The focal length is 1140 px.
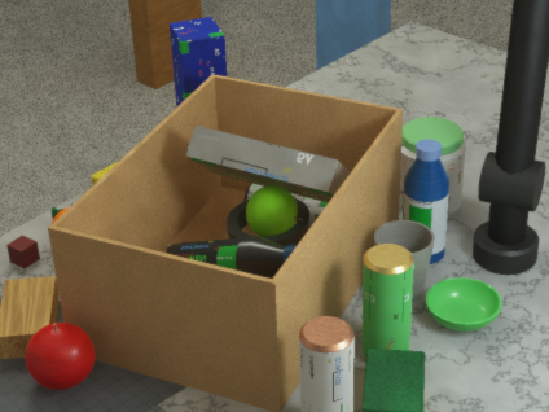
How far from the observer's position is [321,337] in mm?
1092

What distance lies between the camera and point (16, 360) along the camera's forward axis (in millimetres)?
1283

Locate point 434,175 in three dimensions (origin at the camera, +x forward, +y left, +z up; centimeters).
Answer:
(134.9, -18.9, 3.6)

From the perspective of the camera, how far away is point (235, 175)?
4.567 feet

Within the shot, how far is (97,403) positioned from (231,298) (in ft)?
0.67

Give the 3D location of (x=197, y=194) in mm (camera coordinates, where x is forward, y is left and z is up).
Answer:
(1506, 101, 14)

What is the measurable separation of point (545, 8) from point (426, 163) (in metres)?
0.23

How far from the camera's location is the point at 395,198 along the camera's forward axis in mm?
1446

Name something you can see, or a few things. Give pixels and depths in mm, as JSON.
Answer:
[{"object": "can", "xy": [326, 381], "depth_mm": 1101}, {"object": "block", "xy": [25, 312], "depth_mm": 1303}, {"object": "box", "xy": [267, 163], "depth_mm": 1318}, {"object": "sponge", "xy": [394, 393], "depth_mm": 1168}]

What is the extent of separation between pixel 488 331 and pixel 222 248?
31.9 cm

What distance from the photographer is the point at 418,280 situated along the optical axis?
133.0 centimetres

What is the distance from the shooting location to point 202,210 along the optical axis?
152.3cm

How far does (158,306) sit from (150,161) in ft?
0.78

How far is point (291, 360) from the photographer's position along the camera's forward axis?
1.20m

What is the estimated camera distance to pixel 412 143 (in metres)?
1.45
